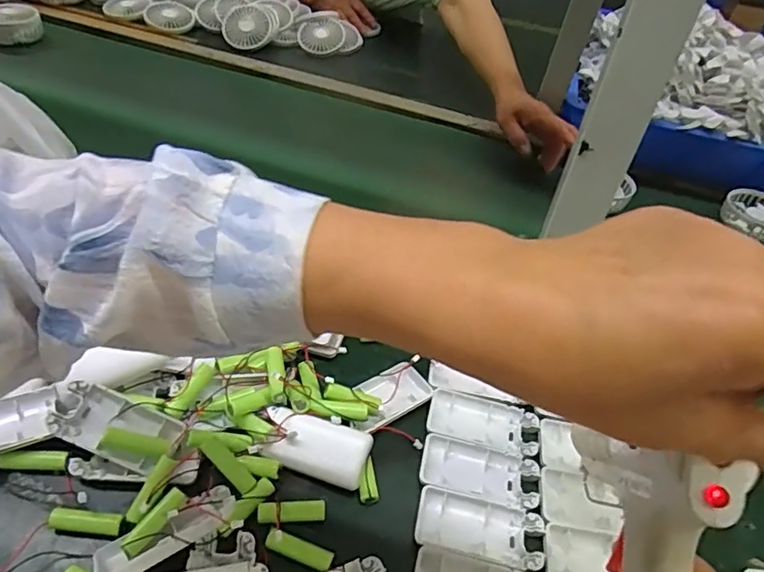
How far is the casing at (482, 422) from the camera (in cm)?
49.0
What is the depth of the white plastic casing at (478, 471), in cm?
45.6
